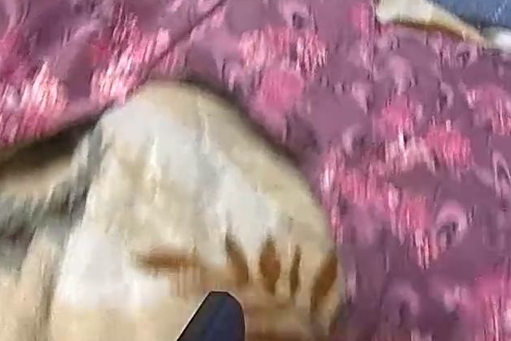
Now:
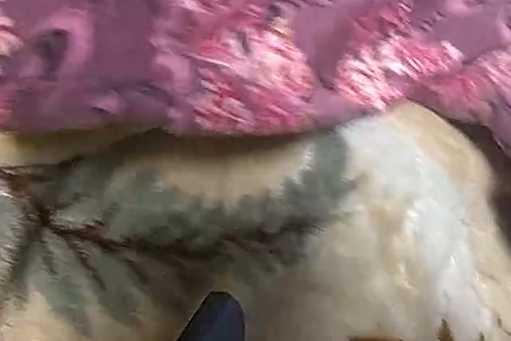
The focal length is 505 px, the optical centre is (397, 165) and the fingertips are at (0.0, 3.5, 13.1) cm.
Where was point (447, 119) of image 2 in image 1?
[173, 83]
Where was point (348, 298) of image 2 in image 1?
[122, 229]
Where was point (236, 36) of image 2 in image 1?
[12, 87]
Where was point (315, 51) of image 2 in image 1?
[67, 75]
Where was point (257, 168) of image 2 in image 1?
[62, 165]
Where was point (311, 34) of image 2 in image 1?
[62, 66]
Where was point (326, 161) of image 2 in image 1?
[93, 143]
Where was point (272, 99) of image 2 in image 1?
[33, 114]
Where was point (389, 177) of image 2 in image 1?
[127, 136]
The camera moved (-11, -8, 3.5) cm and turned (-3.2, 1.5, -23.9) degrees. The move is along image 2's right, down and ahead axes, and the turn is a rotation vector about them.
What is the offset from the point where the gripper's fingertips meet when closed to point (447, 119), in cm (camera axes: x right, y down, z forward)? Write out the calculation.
Same point in image 1: (173, 83)
Lens distortion: too large to triangulate
Depth by eye ≈ 19.5 cm
Right of the camera = (x − centre x) × depth ÷ focal length = (447 − 397) × 19.5 ÷ 505 = 1.9 cm
Down from the camera = (y − centre y) × depth ÷ focal length = (119 − 165) × 19.5 ÷ 505 = -1.8 cm
From the fingertips = (right, down, depth) − fingertips = (1.9, -1.8, 19.5) − (0.0, 3.5, 13.1) = (1.9, -5.3, 6.4) cm
Between the fingers? no
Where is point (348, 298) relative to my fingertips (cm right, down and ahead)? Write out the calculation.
Same point in image 1: (122, 229)
Lens distortion: too large to triangulate
Depth by eye ≈ 16.1 cm
Right of the camera ≈ -1.6 cm
Down from the camera ≈ 4.4 cm
From the fingertips = (right, down, depth) − fingertips = (-1.6, 4.4, 16.1) − (0.0, 3.5, 13.1) = (-1.6, 0.9, 3.0) cm
Between the fingers? no
